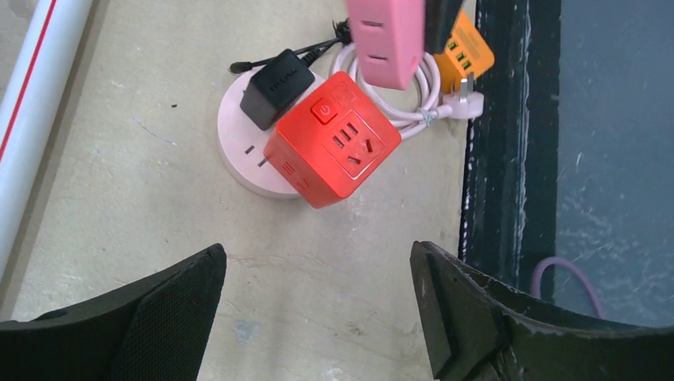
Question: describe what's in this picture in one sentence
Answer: A gripper's two black fingers reach toward a red cube-shaped power outlet and a black adapter on a round white base, with a coiled white cable, an orange block and a pink block nearby on a scuffed pale surface.

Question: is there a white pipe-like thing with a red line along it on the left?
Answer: Yes, a long white tube with a red line runs along the left side.

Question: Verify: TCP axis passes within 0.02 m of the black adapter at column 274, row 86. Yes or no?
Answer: no

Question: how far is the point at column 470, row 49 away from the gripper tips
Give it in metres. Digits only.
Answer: 0.267

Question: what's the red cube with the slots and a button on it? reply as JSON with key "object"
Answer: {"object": "power outlet cube"}

